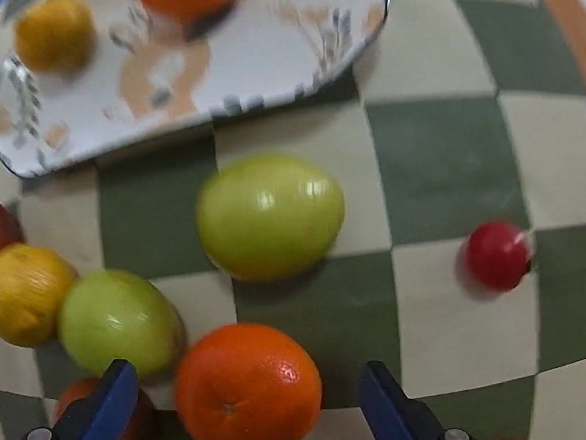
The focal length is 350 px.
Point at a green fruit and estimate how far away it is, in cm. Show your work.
Location: (272, 212)
Edge pixels: (201, 239), (341, 192)
Size in pixels = sqrt((341 - 201)**2 + (239 - 192)**2) = 148 px
Physical size ~ 5.7 cm
Depth = focal length * physical size / size in pixels = 350 * 5.7 / 148 = 13.5 cm
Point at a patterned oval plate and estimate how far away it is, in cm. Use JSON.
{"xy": [313, 3], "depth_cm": 15.1}
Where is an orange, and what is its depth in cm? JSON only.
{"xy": [247, 385], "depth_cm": 12.7}
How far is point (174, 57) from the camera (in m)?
0.176
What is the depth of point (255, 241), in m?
0.127
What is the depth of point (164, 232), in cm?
18.6
